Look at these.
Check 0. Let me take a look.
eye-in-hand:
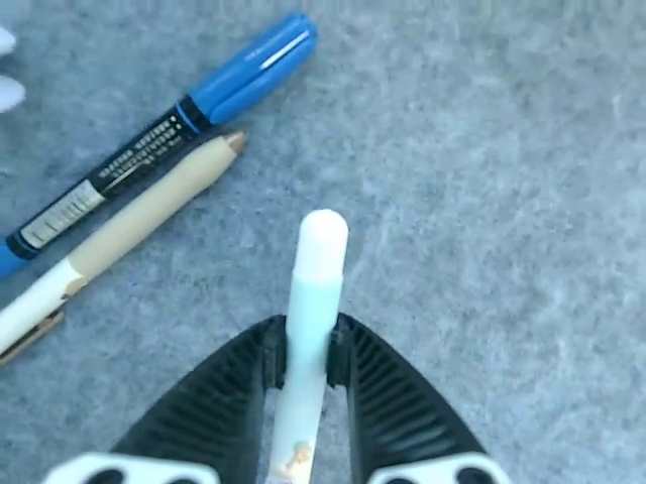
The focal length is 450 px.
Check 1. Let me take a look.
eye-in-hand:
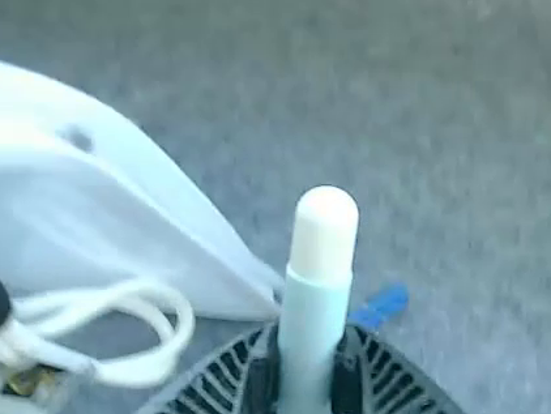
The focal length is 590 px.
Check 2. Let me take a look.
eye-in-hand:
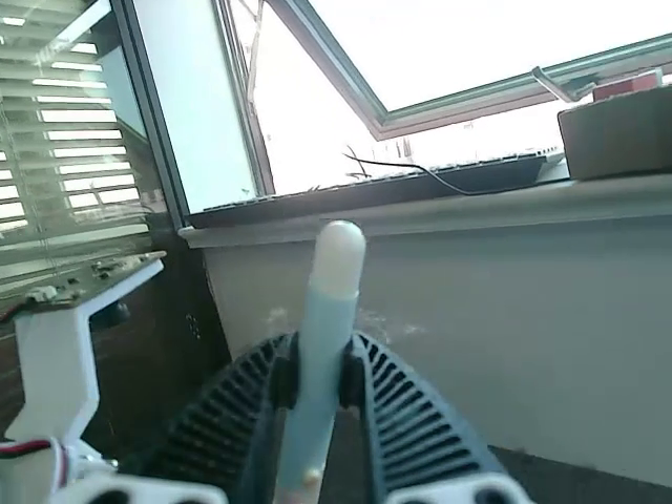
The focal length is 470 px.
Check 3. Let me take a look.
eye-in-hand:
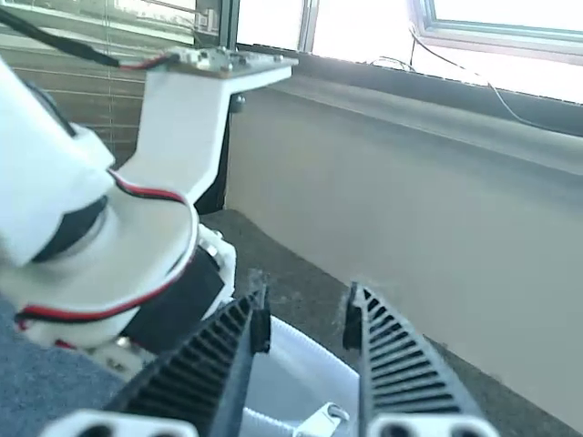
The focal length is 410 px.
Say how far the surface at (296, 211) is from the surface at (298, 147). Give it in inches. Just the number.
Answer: 4.0
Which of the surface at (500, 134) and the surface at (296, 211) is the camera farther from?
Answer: surface at (296, 211)
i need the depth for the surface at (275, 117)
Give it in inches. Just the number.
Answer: 26.0
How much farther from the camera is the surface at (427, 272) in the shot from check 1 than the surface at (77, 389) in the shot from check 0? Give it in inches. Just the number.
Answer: 5.8
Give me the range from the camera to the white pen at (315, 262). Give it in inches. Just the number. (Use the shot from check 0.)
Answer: 4.4
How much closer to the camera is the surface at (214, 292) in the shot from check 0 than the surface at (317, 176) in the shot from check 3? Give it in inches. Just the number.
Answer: 18.1
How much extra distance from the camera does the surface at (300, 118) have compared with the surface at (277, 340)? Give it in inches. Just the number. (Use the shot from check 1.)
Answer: 10.1
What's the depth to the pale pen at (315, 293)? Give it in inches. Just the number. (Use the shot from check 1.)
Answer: 4.5
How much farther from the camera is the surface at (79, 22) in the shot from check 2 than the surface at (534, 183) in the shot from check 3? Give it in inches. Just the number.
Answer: 13.5
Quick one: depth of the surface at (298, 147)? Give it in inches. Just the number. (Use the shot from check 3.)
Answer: 24.9
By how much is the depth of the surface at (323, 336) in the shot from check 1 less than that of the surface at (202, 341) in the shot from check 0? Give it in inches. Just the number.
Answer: 1.4
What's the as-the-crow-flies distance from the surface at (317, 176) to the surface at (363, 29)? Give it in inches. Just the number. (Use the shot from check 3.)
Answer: 20.7
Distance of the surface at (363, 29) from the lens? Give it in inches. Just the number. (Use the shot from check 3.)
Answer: 37.7
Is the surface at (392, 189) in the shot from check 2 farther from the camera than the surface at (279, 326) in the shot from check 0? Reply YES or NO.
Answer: YES.
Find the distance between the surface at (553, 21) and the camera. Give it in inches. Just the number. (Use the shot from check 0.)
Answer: 5.4
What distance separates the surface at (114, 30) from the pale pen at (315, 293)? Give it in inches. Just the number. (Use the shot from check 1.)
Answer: 15.8
